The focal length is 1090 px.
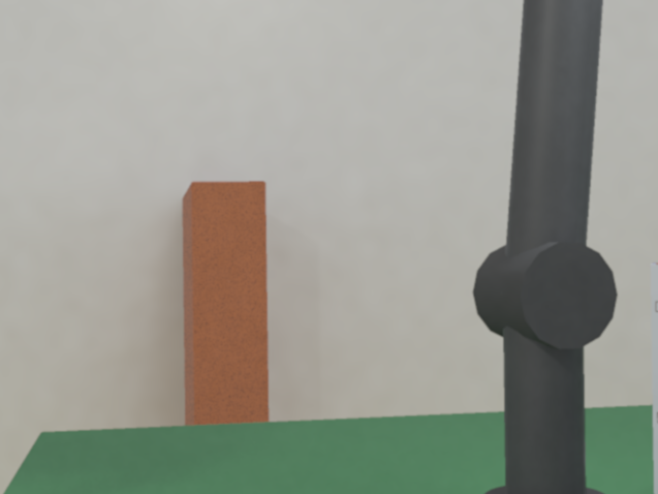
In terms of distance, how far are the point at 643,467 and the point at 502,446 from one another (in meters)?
0.144

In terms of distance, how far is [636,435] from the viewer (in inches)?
40.88

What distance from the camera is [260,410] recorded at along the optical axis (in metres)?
2.701

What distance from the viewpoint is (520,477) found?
2.056 ft

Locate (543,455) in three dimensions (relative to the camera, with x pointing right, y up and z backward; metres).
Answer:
(0.123, -0.119, -0.620)

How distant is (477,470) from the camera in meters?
0.890

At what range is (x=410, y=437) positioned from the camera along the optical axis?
1.051 metres

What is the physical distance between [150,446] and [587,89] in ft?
1.912

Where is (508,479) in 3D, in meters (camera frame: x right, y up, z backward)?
(0.105, -0.136, -0.637)

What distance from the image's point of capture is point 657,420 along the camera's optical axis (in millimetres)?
583

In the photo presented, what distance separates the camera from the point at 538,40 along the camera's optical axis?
630 millimetres

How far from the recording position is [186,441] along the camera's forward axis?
1053mm

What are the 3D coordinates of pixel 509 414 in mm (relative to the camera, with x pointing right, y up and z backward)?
(106, -98, -634)

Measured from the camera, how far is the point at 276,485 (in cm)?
85.1
